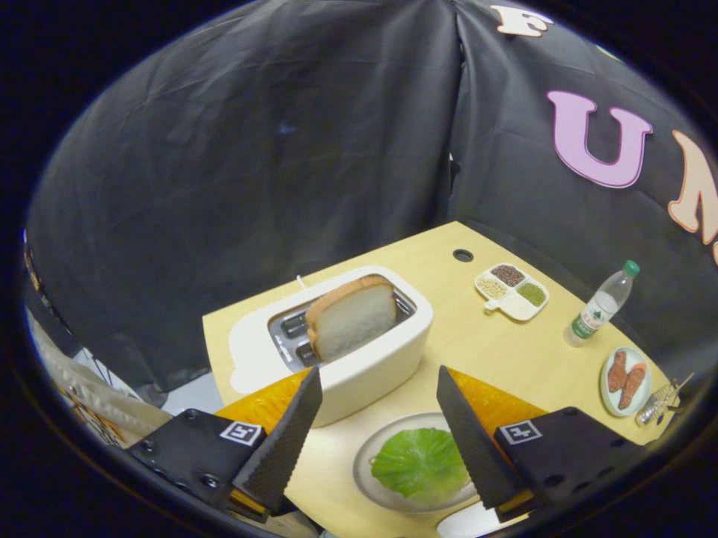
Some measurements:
The wooden table at (500, 350) lies at roughly 35.5 cm from the camera.
The camera sees the point at (529, 254) at a depth of 62.6 cm.
Of the orange mat at (262, 403) and the round plate at (368, 456), the more remote from the camera is the round plate.
Between the point at (325, 111) and the point at (523, 244), the one that lies farther from the camera is the point at (523, 244).
The point at (461, 335) is at a depth of 39.3 cm.
From where the picture was taken, the point at (373, 187) is about 72.9 cm away.
